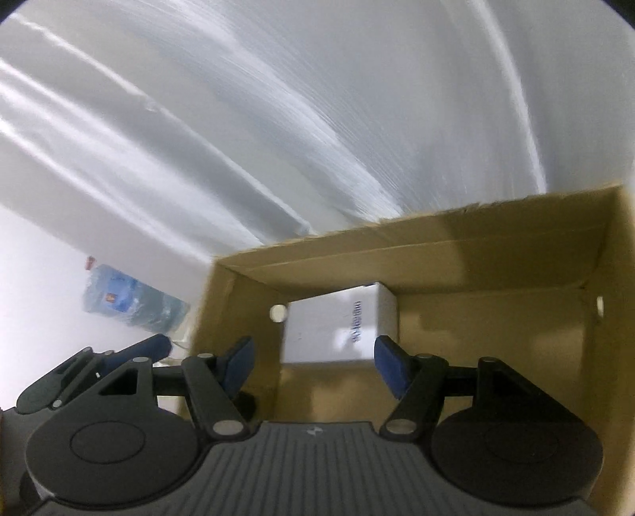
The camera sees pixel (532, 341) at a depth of 15.1 cm.
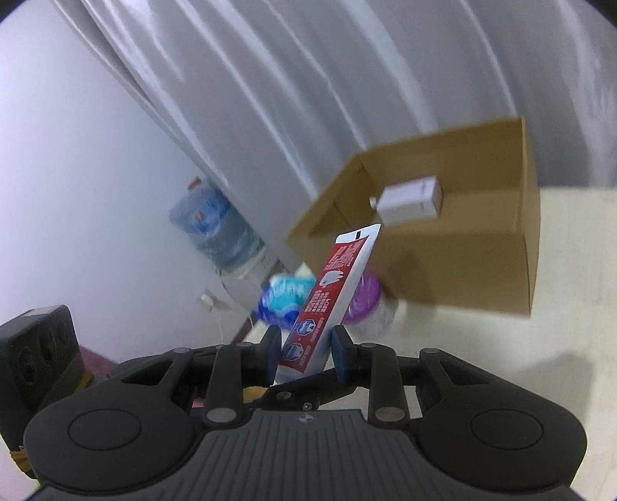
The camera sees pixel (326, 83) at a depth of 52.0 cm.
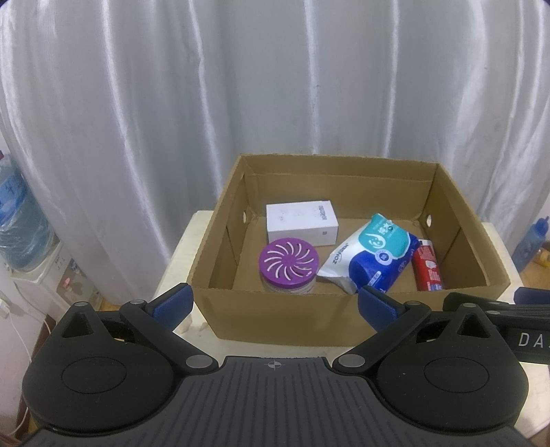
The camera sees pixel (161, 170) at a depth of 44.7 cm.
